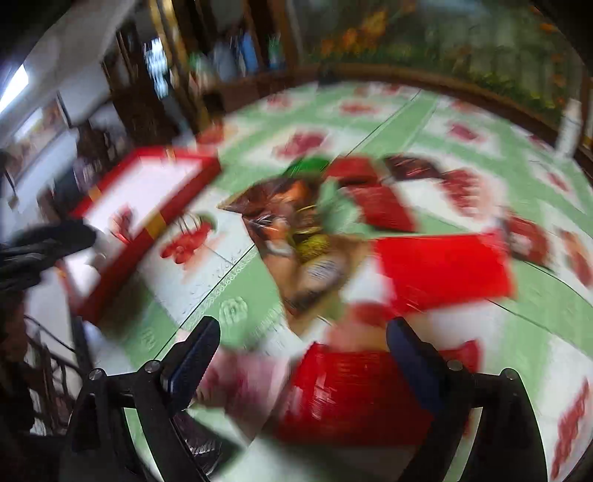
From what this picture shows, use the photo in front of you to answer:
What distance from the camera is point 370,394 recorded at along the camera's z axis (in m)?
0.11

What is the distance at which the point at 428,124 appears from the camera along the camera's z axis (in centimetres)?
30.2

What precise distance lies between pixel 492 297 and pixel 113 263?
1.103 ft

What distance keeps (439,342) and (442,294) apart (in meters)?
0.03

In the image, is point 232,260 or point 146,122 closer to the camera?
point 232,260

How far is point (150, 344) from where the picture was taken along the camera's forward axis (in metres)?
0.15

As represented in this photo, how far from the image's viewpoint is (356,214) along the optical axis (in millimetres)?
194

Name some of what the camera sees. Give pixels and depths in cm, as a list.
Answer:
- snack packets [441, 270]: 14.0 cm

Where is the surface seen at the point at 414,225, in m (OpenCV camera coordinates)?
(0.094, -0.025, 0.175)

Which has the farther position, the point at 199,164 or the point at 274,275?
the point at 199,164

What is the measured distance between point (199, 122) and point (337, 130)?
2.17 meters

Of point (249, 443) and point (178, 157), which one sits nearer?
point (249, 443)

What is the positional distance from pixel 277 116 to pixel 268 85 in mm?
1152

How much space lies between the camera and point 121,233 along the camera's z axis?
0.729 feet

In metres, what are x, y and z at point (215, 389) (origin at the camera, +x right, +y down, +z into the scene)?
(-0.057, 0.088, 0.122)

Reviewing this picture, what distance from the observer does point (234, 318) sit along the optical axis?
153 mm

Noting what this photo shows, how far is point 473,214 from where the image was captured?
17.2cm

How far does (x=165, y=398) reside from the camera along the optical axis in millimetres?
56
